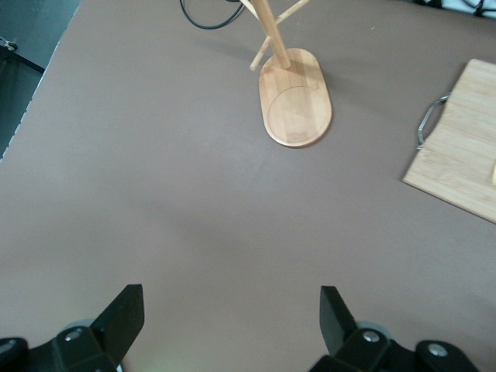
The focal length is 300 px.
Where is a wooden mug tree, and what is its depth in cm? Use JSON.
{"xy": [294, 101], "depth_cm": 61.1}
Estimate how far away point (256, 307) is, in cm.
58.1
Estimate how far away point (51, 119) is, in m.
0.856
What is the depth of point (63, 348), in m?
0.098
